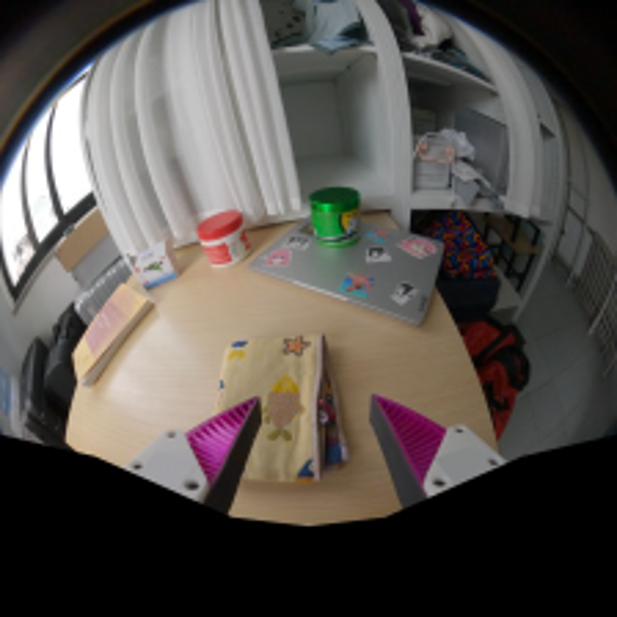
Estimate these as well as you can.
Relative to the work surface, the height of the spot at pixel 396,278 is 17 millimeters.
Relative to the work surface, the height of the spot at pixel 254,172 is 154 millimeters.
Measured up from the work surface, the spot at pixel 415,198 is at 36 millimeters.
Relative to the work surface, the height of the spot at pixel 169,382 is 0 millimeters.
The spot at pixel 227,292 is 0 millimeters above the work surface.
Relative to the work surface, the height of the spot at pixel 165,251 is 67 millimeters.
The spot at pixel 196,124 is 302 millimeters above the work surface.
